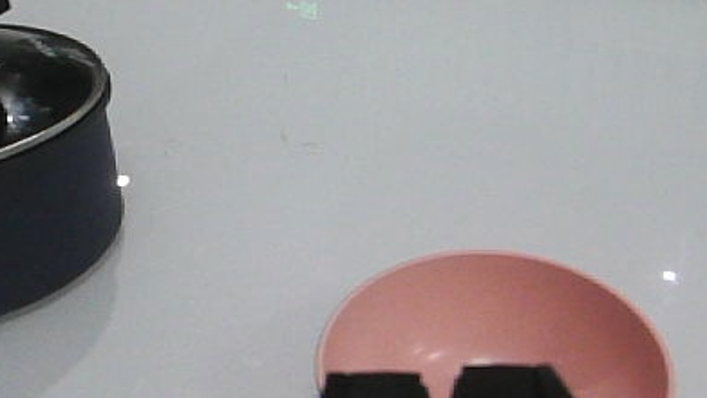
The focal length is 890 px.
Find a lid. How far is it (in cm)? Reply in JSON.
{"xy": [9, 87], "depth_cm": 44.6}
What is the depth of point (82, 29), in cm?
74.9
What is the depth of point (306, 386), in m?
0.404
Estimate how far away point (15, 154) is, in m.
0.400
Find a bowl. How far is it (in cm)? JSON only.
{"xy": [438, 313], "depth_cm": 39.6}
